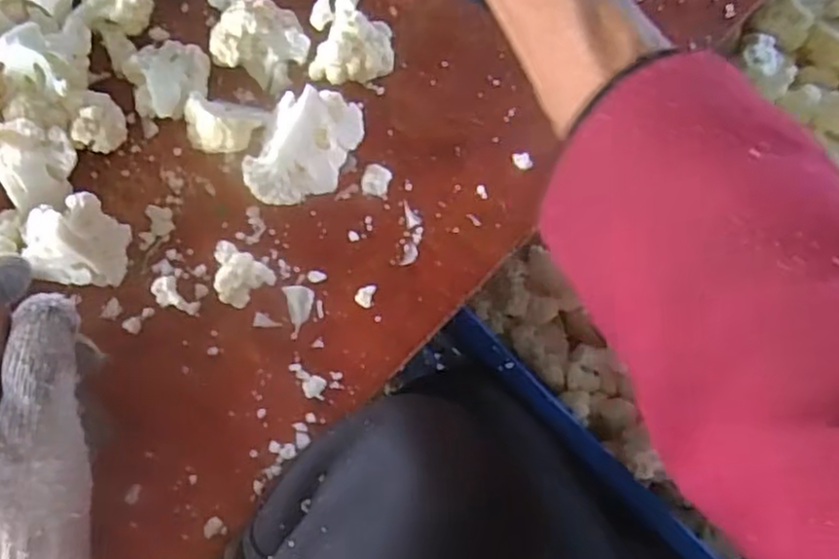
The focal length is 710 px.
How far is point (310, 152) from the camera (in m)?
0.344
